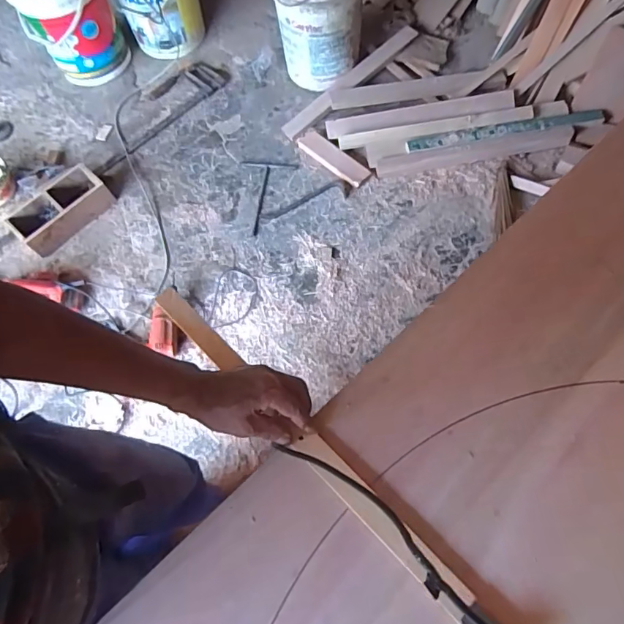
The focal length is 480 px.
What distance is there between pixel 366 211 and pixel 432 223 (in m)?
0.212

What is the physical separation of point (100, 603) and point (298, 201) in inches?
49.99

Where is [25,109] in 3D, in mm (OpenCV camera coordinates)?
(-1036, -736, 1746)

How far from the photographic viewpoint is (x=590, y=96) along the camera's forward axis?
1586 mm

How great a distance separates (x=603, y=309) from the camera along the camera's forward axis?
0.594m

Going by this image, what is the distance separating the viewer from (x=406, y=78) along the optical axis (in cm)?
171.2

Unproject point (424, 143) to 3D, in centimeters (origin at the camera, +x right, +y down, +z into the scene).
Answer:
(36.9, -55.4, 154.7)

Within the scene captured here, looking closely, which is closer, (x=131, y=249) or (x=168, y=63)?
(x=131, y=249)

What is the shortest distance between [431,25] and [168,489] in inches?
74.04

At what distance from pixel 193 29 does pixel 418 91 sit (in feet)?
2.911

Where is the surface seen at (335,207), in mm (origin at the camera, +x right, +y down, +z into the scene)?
(77, -342, 1545)

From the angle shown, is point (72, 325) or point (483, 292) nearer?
point (72, 325)

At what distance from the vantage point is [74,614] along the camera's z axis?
426 millimetres

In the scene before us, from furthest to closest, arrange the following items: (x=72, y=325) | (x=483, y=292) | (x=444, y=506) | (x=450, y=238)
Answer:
1. (x=450, y=238)
2. (x=483, y=292)
3. (x=444, y=506)
4. (x=72, y=325)

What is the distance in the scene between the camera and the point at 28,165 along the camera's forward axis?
64.12 inches

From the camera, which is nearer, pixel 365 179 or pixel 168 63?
pixel 365 179

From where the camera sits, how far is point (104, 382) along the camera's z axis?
0.468 meters

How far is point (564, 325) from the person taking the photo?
59.2 centimetres

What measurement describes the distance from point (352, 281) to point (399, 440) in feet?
3.017

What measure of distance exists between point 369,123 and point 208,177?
574 millimetres

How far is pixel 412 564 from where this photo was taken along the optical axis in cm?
49.1

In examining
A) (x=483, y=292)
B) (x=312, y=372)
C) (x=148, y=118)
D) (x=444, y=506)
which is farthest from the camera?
(x=148, y=118)

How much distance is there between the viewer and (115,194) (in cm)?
158.0
